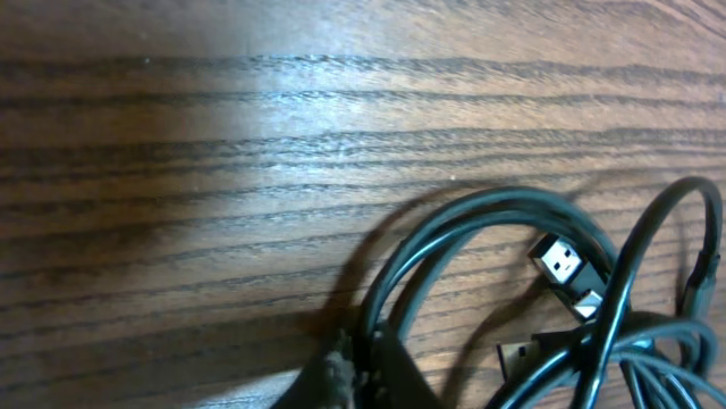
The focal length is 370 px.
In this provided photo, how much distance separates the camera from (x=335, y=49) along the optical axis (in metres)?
0.081

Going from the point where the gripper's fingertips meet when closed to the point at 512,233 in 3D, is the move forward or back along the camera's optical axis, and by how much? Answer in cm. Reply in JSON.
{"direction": "forward", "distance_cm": 1.9}

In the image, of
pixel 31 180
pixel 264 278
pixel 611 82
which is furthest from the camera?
pixel 611 82

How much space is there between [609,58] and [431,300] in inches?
3.78

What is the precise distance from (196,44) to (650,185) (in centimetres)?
16.1

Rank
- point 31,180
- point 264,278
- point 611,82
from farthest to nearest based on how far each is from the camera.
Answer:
point 611,82, point 264,278, point 31,180

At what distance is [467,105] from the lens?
3.86 inches

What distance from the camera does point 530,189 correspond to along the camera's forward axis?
4.40 inches

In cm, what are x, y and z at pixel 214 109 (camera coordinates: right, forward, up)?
(-3.0, 7.3, 1.9)

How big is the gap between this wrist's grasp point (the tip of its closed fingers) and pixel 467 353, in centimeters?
4.3

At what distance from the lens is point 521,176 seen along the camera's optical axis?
0.112 m

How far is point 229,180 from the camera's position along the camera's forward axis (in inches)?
3.04

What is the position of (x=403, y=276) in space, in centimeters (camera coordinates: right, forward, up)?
(1.0, 9.6, -1.8)

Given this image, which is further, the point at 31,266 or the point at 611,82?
the point at 611,82

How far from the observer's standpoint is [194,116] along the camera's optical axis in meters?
0.072

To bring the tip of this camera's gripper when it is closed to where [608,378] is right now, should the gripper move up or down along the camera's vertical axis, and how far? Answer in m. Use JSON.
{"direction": "down", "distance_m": 0.041}

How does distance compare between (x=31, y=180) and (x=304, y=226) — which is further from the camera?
(x=304, y=226)

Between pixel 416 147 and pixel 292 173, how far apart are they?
0.033 metres

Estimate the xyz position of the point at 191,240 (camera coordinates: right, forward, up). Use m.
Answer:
(-0.036, 0.077, -0.007)

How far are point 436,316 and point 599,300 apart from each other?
6.1 cm

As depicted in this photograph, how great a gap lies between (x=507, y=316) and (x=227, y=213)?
0.095 m

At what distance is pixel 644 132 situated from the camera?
133mm

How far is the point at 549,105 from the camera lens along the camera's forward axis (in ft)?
0.362

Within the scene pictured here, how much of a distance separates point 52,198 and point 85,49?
0.088 feet

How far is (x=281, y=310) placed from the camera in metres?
0.088

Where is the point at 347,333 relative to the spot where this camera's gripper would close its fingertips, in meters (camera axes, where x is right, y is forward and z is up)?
(-0.003, 0.001, 0.000)
